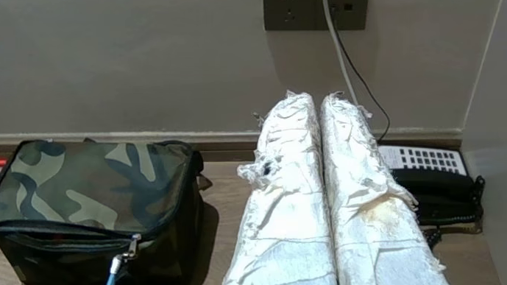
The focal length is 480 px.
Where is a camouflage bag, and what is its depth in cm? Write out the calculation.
Position in the image: (87, 185)
Edges: (5, 166), (196, 257)
Apparent size = sqrt((196 - 5)^2 + (257 - 166)^2) = 212 px
Actual size: about 35.5 cm
Distance from the camera = focal length * actual size / apparent size = 480 * 35.5 / 212 = 80.4 cm
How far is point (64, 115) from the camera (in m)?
0.98
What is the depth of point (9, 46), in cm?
86.5
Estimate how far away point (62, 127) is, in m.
1.01
